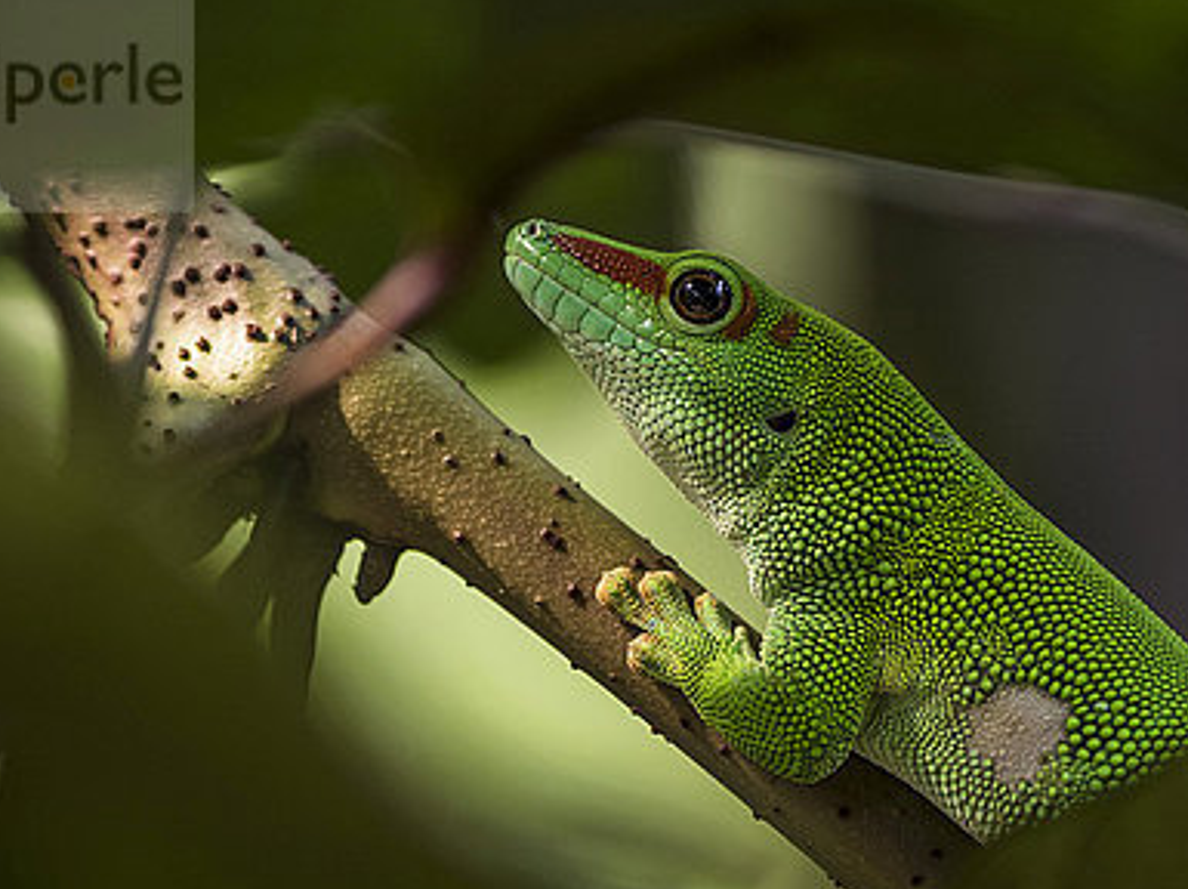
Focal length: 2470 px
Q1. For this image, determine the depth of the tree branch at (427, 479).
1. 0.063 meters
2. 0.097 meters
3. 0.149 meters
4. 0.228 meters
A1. 4.

